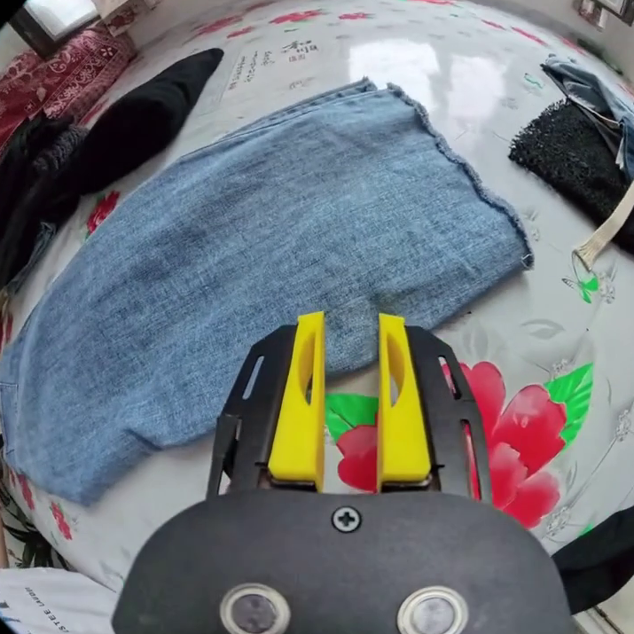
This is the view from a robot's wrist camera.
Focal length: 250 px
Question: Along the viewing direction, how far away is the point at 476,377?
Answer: Around 17.2 centimeters.

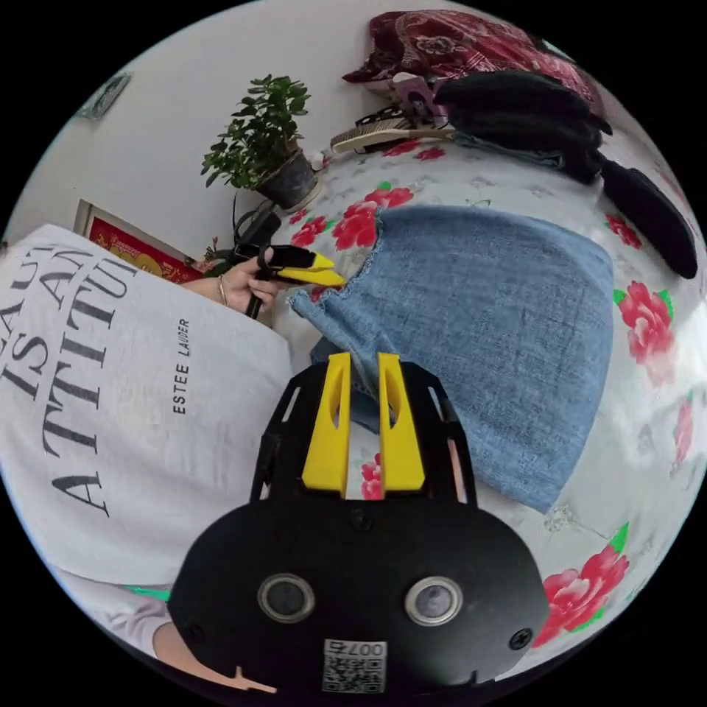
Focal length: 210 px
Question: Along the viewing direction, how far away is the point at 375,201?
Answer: Around 40.6 centimeters.

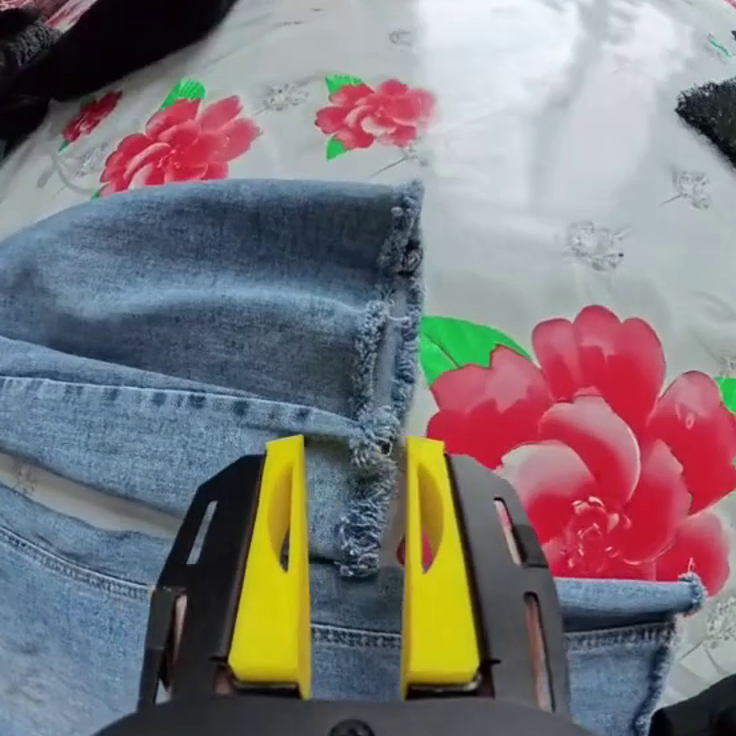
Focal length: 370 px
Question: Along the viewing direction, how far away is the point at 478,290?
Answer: Around 21.4 centimeters.

